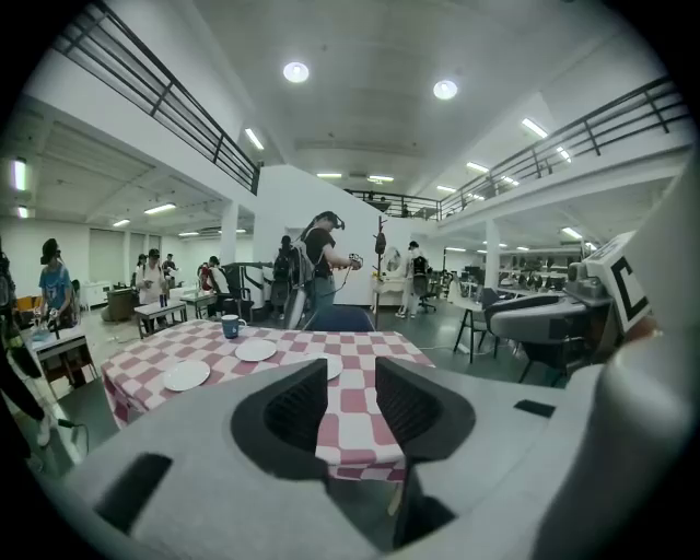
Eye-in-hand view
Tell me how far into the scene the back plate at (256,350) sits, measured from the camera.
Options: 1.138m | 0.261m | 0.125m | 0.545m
0.545m
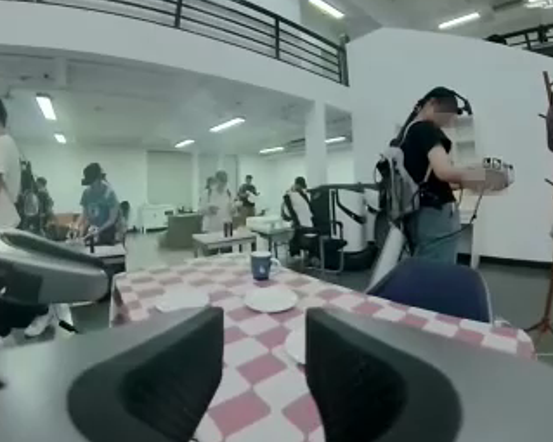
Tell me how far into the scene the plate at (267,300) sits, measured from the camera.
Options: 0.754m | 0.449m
0.754m
